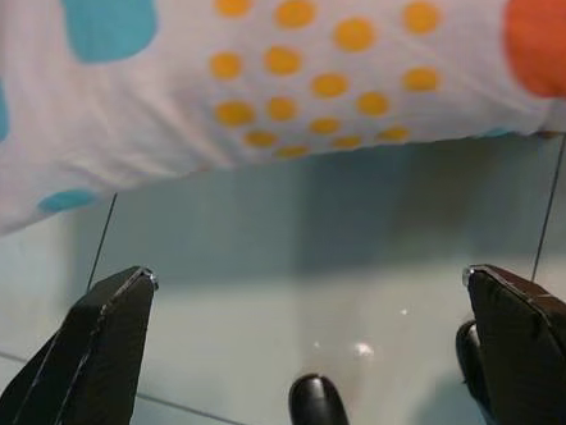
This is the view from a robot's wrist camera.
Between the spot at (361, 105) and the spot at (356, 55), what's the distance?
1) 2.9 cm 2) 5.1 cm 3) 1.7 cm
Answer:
1) 2.9 cm
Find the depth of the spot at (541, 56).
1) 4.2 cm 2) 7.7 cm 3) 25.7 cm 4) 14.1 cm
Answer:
3) 25.7 cm
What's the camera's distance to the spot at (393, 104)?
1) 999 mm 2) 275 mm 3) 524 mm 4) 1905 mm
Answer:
2) 275 mm
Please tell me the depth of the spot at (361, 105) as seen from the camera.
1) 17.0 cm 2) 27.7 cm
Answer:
2) 27.7 cm
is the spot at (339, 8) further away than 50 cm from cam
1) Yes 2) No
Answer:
2) No
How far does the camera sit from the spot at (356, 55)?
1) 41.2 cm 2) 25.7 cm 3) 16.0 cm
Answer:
2) 25.7 cm
